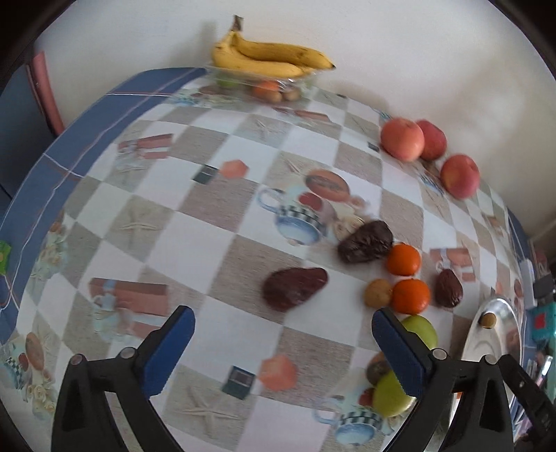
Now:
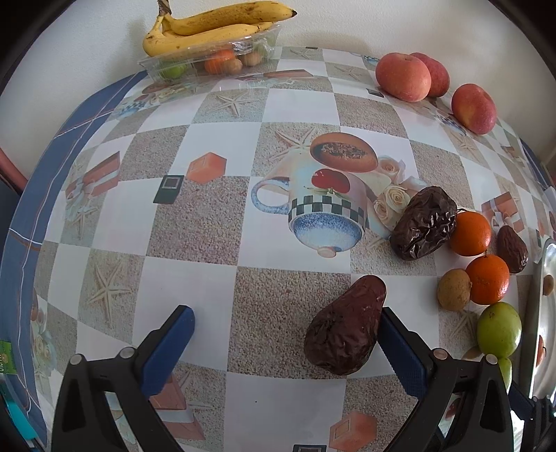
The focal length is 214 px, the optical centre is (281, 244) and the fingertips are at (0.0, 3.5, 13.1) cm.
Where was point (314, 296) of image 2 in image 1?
[276, 264]
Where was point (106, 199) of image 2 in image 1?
[155, 164]
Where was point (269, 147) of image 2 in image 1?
[278, 168]
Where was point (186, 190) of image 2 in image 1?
[216, 178]
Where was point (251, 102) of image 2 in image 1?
[277, 132]
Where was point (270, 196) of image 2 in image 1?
[268, 199]
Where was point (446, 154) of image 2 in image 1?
[411, 205]
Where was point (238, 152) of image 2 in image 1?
[257, 166]
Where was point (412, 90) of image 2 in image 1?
[403, 151]
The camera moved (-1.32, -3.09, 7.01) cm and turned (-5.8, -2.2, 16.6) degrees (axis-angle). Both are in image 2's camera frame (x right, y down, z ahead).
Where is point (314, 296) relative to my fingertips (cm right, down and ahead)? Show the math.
Same point in image 1: (276, 264)
Lens distortion: small
Without the rotation = (276, 264) rotated by (5.8, 2.2, -16.6) degrees = (287, 242)
Disparity in y = 242 − 296 = -54 px
Pixels from centre = 242 − 244 = -2 px
Depth = (focal length × move down − pixels from centre × move ahead) / disparity = (214 × (-3.09) − (-2) × 7.01) / (-54) = (-661.26 − (-14.02)) / (-54) = -647.24 / (-54) = 12.0 cm
Right of the camera = (x − centre x) × depth / focal length = (314 − 281) × 12.0 / 214 = 1.9 cm
Down from the camera = (y − centre y) × depth / focal length = (296 − 244) × 12.0 / 214 = 2.9 cm
Offset = (right, down, depth) − fingertips = (1.9, 2.9, 12.0) − (0.0, 3.5, 13.1) = (1.9, -0.6, -1.1) cm
Between the fingers? yes
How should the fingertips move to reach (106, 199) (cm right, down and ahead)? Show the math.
Same point in image 1: (155, 164)
Lens distortion: too large to triangulate
Depth by eye ≈ 14.1 cm
Right of the camera ≈ -15.8 cm
Down from the camera ≈ -4.1 cm
Offset = (right, down, depth) − fingertips = (-15.8, -4.1, 14.1) − (0.0, 3.5, 13.1) = (-15.8, -7.6, 1.0) cm
Between the fingers? no
